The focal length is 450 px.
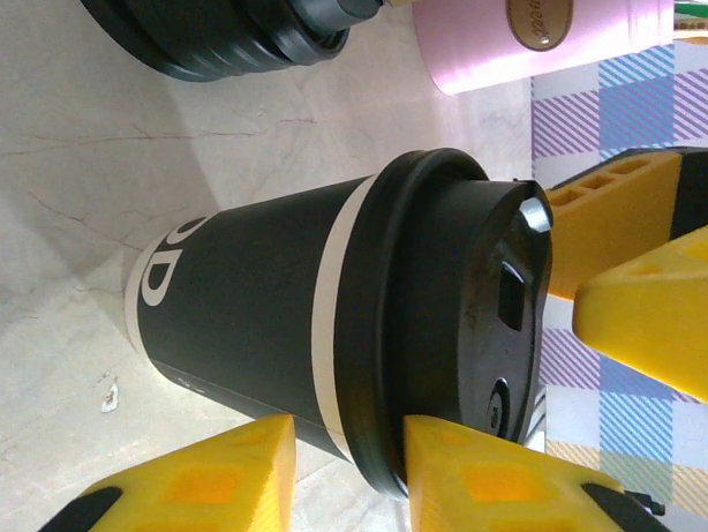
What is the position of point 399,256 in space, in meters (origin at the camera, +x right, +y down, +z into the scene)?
(0.009, -0.002, 0.090)

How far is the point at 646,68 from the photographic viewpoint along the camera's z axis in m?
0.625

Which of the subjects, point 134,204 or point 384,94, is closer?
point 134,204

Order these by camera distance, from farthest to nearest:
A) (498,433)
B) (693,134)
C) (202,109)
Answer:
(693,134) → (202,109) → (498,433)

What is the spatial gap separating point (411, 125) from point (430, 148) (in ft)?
0.119

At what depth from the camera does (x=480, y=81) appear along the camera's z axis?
0.355m

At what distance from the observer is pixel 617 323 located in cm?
10.0

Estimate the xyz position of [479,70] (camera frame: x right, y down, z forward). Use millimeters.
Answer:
(94, -147, 341)

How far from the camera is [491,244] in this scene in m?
0.098

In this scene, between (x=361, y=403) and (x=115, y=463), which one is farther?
(x=115, y=463)

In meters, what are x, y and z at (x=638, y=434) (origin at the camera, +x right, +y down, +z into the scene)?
(0.405, 0.240, 0.646)

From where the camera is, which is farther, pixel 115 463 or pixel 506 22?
pixel 506 22

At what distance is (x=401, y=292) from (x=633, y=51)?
317 mm

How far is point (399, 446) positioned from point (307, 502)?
0.174 m

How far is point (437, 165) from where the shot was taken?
10.5 cm

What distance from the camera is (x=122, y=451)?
15.4 cm

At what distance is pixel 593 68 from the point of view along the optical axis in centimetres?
66.0

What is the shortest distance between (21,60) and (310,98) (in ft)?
0.441

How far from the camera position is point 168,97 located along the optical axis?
16.8cm

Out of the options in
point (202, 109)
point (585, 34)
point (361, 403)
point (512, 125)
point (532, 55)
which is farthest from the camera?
point (512, 125)

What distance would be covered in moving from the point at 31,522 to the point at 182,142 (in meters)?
0.134

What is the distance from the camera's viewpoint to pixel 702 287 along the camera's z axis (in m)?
0.088
